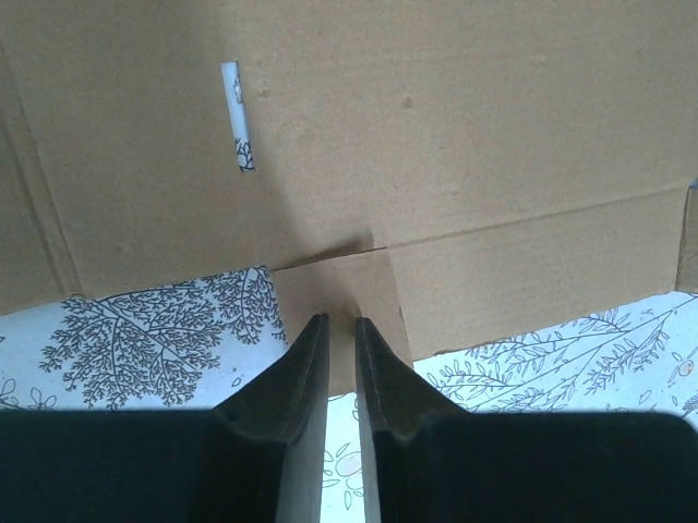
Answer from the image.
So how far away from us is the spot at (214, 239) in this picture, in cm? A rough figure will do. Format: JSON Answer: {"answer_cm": 14}
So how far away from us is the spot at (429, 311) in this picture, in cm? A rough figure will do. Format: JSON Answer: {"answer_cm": 17}
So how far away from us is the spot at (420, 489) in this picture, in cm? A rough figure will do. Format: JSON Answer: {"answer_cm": 4}
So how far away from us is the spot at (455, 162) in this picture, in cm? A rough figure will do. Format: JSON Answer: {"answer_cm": 16}
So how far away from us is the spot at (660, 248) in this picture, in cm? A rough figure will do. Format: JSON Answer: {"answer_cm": 20}
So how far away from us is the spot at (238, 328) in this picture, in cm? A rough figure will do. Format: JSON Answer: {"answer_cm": 15}
